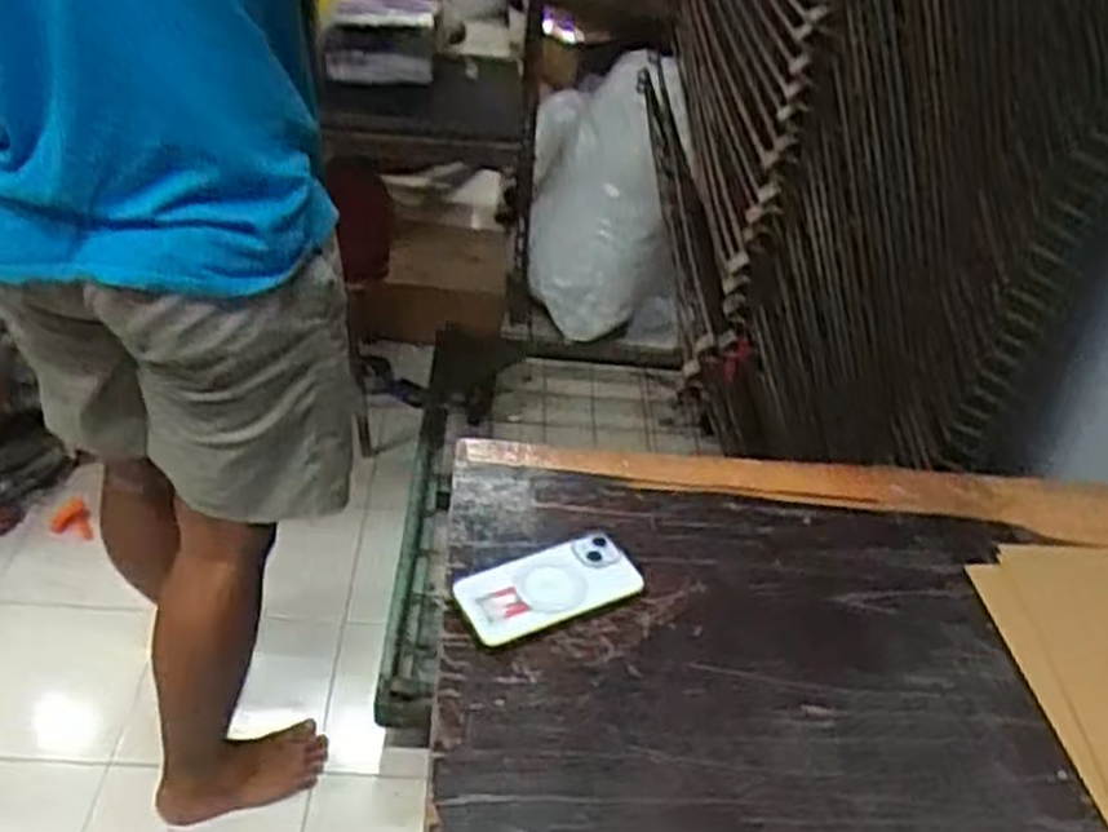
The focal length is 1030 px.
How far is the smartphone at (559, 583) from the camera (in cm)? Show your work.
Edge pixels: (465, 617), (627, 556)
Physical size across the view ≈ 14.2 cm
Apparent size = √((627 - 465)² + (617 - 556)²) = 173 px
Distance from the camera = focal length × physical size / apparent size = 1030 × 14.2 / 173 = 84.5 cm
